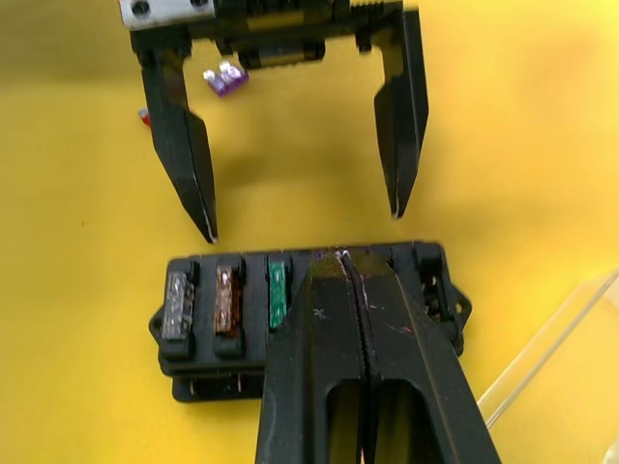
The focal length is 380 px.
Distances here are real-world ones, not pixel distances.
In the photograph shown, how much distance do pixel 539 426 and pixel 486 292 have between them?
48 mm

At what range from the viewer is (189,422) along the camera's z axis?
0.130 m

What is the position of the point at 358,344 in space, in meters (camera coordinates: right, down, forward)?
(0.008, 0.018, 0.061)

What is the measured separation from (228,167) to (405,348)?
13.3 centimetres

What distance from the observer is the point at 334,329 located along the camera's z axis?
0.063 metres

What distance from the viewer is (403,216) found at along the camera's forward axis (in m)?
0.163

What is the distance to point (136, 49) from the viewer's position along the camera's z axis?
0.132 m

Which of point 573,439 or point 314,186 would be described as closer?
point 573,439

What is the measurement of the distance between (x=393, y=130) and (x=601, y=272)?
104 millimetres

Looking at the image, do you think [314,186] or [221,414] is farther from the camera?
[314,186]

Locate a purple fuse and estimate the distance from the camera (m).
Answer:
(223, 77), 0.192 m

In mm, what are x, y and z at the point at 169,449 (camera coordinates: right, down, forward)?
(-46, 73, 126)

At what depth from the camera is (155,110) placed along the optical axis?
0.135m

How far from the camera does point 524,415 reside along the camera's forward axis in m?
0.129

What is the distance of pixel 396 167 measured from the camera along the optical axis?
0.143 metres

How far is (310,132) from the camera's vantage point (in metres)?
0.182

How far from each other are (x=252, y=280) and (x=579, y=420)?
4.76 inches
